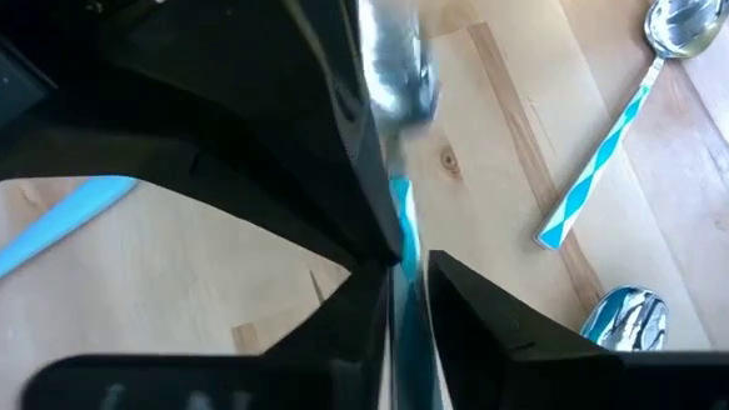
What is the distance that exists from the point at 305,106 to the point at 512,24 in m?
0.195

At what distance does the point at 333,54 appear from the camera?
8.2cm

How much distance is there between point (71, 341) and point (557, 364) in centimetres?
21.8

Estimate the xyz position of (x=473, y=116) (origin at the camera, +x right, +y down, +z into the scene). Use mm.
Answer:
(57, -46, 212)

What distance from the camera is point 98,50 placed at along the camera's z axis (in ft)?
0.226

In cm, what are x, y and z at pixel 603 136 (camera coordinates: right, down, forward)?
(12.6, -3.6, 21.1)

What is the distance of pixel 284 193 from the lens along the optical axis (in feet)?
0.286

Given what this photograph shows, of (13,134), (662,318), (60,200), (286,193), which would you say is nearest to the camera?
(13,134)

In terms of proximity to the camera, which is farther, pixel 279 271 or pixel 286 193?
pixel 279 271

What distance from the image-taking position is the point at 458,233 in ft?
0.663

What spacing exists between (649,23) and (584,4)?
0.115 feet

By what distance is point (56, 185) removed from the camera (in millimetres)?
204

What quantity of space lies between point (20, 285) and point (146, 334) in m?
0.065

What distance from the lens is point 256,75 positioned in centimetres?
6.5

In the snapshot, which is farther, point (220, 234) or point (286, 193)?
point (220, 234)

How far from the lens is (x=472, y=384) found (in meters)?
0.076

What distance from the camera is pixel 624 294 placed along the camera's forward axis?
0.588ft
